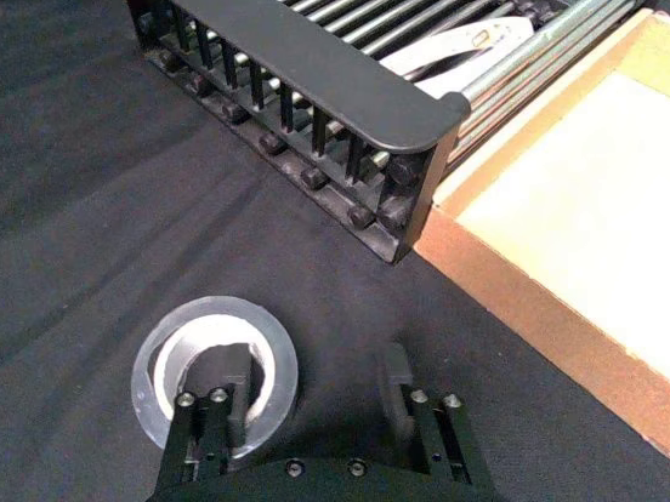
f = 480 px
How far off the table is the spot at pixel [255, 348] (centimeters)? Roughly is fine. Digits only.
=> 2
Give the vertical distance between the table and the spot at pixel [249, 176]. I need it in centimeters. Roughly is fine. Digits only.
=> 0
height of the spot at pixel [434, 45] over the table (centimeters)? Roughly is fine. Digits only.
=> 3
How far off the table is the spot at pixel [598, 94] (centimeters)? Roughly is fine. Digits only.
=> 0
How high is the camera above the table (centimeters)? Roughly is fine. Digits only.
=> 19
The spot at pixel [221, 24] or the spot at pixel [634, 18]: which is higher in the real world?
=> spot at pixel [221, 24]
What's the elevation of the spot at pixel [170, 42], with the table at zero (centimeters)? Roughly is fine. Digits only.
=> 2
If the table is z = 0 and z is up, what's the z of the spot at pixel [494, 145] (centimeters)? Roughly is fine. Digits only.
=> 4
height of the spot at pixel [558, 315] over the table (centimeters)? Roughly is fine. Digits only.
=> 3
